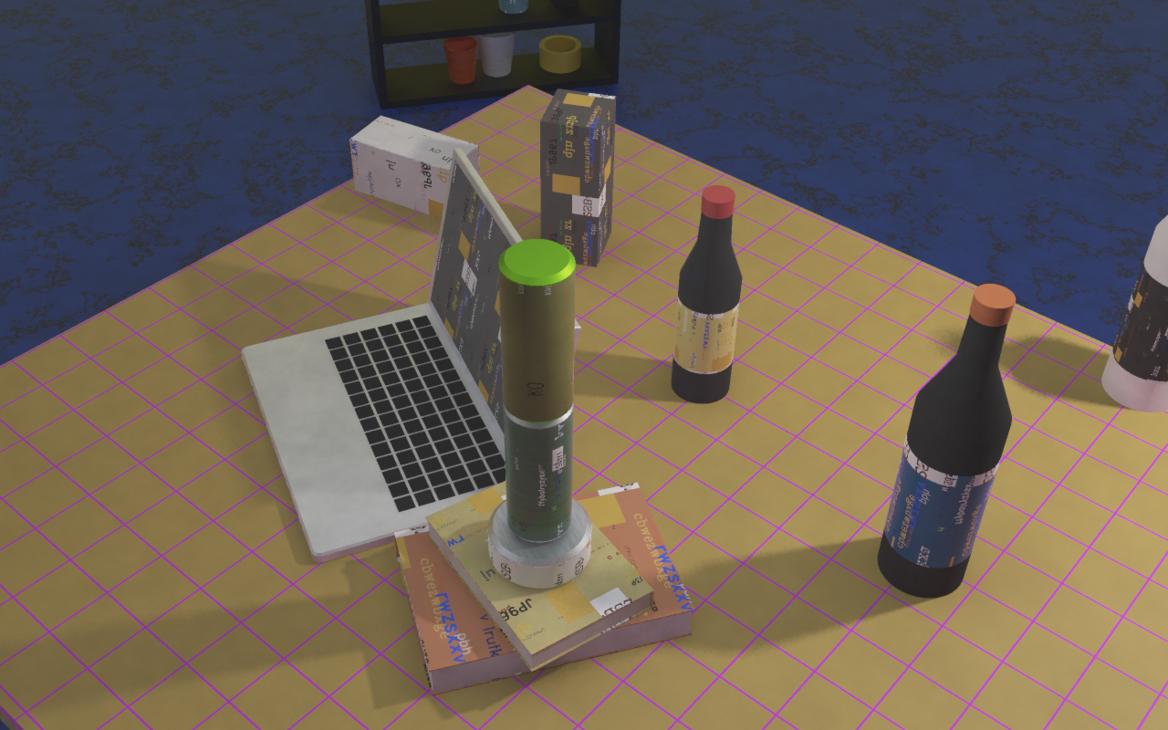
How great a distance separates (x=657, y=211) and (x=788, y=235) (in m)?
0.161

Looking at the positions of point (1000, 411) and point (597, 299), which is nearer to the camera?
point (1000, 411)

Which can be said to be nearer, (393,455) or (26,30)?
(393,455)

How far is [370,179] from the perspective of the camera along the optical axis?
1584 mm

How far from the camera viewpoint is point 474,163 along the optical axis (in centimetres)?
156.0

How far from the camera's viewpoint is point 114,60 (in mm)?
3101

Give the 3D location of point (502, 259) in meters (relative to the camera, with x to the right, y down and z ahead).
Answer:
(-0.056, -0.072, 0.901)

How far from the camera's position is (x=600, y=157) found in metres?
1.406

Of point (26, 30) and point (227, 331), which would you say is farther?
point (26, 30)

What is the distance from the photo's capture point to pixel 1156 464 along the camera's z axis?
1.269 m

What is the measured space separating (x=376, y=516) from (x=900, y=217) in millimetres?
1739

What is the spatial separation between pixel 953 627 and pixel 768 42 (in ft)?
7.692

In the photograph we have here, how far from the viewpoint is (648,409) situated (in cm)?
131.7

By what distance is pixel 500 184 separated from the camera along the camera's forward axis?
162.5cm

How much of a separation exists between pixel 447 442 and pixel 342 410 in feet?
0.379

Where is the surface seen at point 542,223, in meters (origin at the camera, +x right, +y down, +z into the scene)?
(-0.047, -0.159, 1.476)

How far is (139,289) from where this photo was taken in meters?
2.433
